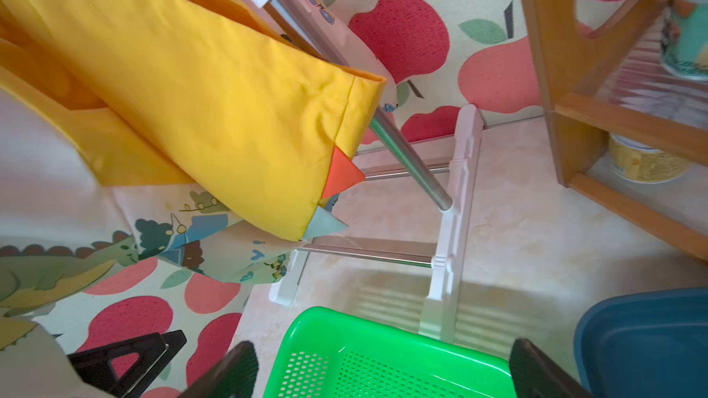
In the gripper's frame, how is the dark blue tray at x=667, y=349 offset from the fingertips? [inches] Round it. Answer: 11 to the right, then 6 down, then 4 forward
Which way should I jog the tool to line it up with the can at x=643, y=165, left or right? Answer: right
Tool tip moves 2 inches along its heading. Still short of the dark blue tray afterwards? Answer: Yep
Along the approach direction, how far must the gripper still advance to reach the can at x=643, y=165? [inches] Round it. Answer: 8
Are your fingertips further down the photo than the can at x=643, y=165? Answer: Yep
